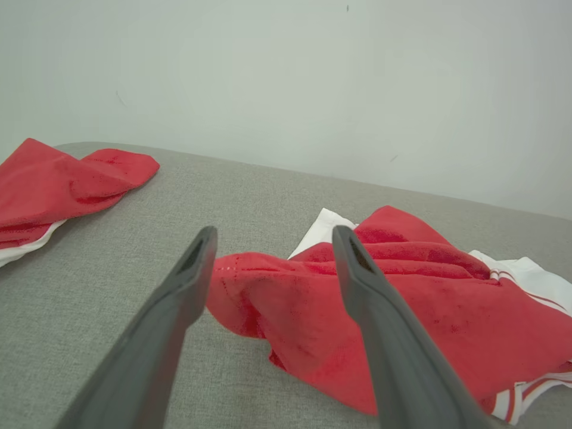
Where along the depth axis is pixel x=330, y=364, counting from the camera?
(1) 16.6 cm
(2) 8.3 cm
(1) 16.6 cm
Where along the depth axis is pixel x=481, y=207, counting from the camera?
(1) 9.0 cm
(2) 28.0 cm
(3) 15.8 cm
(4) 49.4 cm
(4) 49.4 cm
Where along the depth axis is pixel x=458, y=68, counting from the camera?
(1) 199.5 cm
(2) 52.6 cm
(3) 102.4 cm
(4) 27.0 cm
(2) 52.6 cm
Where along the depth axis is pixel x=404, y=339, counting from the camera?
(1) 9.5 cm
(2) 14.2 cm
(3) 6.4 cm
(3) 6.4 cm
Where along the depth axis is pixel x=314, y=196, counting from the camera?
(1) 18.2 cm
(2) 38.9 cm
(2) 38.9 cm
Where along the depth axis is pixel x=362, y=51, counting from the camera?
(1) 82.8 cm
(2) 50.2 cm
(2) 50.2 cm
